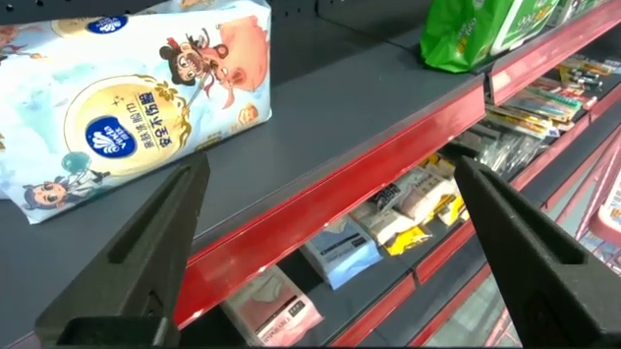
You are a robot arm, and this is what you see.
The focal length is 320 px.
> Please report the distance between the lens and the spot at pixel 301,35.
48.0 cm
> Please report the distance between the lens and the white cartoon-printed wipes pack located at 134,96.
22.0 cm
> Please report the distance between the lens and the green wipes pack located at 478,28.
33.6 cm
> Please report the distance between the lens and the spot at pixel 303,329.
54.7 cm
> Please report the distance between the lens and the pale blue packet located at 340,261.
61.2 cm
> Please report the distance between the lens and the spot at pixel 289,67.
40.1 cm
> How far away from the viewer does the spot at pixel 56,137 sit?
20.0 cm
